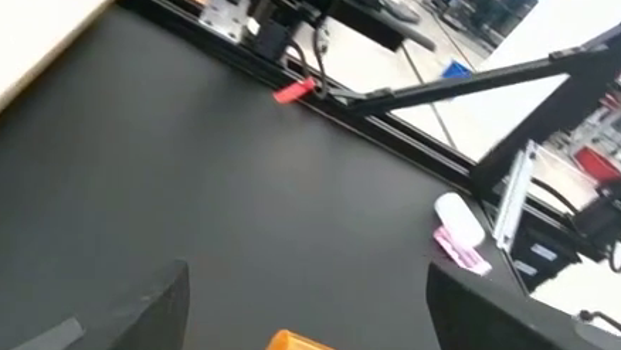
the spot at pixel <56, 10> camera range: 332 millimetres
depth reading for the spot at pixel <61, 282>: 232 millimetres
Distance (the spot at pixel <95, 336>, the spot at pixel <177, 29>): 507 millimetres
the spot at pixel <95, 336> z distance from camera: 63 millimetres
